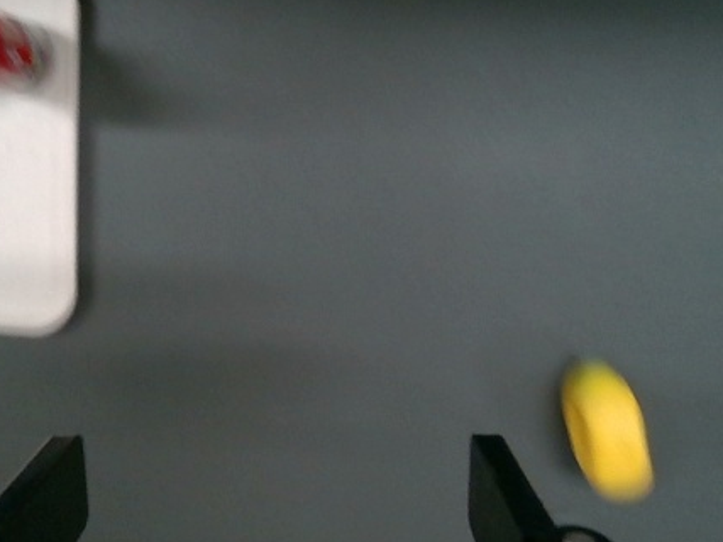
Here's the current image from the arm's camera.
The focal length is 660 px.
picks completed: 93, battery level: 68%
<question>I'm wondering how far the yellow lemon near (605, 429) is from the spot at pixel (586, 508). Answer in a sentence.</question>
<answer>Between the spot at pixel (586, 508) and the yellow lemon near (605, 429), the distance is 11.3 centimetres.</answer>
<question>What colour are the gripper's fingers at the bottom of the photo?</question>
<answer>The gripper's fingers are black.</answer>
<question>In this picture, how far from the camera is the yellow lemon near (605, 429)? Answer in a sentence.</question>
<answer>As far as I can tell, the yellow lemon near (605, 429) is 42.2 centimetres from the camera.</answer>
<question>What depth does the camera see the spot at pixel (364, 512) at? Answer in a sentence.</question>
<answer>The distance between the lens and the spot at pixel (364, 512) is 50.2 centimetres.</answer>
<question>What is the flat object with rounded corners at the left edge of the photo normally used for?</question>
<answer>It is normally used for holding or carrying things.</answer>
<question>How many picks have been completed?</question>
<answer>93 picks have been completed.</answer>
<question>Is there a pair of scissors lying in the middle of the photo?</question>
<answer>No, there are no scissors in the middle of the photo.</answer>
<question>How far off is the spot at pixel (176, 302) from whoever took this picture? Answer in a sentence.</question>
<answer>The camera is separated from the spot at pixel (176, 302) by 47.0 centimetres.</answer>
